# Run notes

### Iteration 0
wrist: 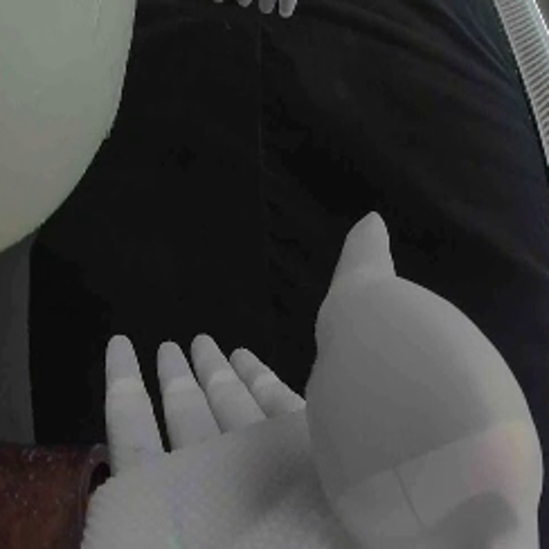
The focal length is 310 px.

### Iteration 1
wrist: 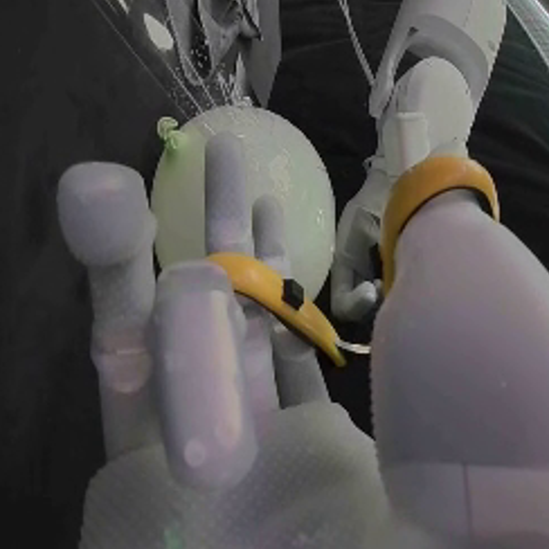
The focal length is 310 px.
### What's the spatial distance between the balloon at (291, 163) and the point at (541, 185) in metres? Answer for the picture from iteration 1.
1.333 metres

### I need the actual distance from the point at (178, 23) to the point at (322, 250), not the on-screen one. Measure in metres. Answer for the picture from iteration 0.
0.591 metres

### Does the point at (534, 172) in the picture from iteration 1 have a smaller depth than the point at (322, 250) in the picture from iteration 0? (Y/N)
N

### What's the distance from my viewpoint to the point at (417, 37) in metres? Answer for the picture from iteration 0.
0.905 metres

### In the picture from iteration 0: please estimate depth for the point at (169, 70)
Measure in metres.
0.642 metres

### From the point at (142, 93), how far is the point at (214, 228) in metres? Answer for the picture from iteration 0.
0.306 metres

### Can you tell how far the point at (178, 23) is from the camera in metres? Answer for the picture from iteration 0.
0.661 metres

